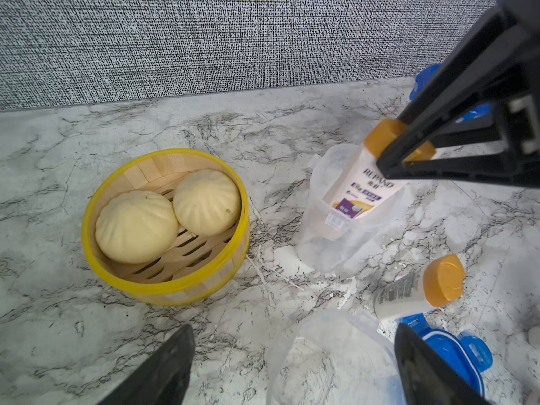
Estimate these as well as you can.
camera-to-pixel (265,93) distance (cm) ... 44
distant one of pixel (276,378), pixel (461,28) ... pixel (461,28)
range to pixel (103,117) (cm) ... 39
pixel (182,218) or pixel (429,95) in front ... pixel (429,95)
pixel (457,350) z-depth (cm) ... 24
